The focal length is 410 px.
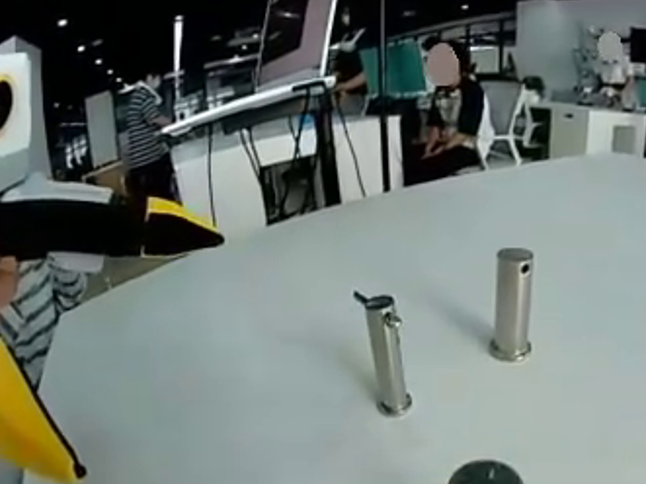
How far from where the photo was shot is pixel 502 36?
5.24 meters

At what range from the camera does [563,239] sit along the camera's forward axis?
0.36 metres

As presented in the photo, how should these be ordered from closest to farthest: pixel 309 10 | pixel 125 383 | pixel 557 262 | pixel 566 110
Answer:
pixel 125 383
pixel 557 262
pixel 309 10
pixel 566 110

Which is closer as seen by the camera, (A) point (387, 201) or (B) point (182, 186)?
(A) point (387, 201)

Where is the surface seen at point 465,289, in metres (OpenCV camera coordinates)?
(0.108, 0.036, 0.299)

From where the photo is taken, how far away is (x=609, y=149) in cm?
279.8

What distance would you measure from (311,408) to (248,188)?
1857 millimetres

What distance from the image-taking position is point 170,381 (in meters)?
0.26

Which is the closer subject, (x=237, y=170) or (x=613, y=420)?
(x=613, y=420)

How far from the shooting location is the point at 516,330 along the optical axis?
0.678ft

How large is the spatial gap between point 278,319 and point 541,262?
22.8cm

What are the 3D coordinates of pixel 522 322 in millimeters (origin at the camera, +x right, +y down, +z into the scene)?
(109, 44, 205)

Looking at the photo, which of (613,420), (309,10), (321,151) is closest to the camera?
(613,420)

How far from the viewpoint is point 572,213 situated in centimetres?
43.2

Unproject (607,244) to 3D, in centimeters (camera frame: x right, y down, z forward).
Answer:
(27.4, -0.6, 33.5)

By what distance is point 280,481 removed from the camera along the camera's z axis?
0.553ft

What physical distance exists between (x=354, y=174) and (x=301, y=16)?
1.42 m

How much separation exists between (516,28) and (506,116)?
409.7cm

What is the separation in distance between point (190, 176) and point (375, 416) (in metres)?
1.89

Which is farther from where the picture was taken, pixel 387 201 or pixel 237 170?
pixel 237 170

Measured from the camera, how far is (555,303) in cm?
25.8

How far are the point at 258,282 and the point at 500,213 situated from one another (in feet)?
0.94

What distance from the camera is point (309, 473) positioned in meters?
0.17
